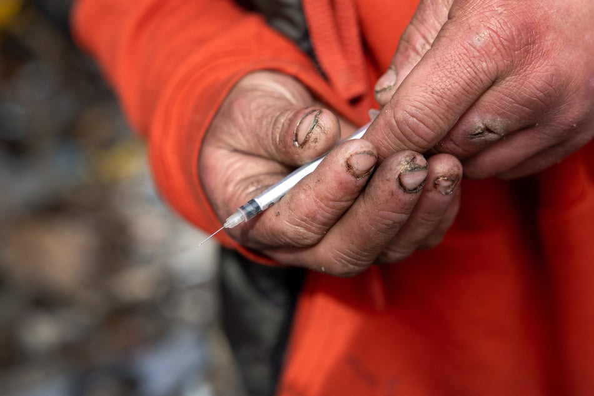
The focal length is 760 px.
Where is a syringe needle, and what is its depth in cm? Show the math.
Position in the image: (274, 192)
Opposite edges: (198, 245), (370, 123)
Span in the image = √((370 - 198)² + (245 - 123)²) = 211 px
Physical span ≈ 9.0 cm
Depth = focal length × physical span / span in the image = 760 × 9.0 / 211 = 32.4 cm
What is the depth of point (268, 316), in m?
0.426
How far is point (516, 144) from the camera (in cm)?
30.9
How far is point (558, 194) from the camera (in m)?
0.336
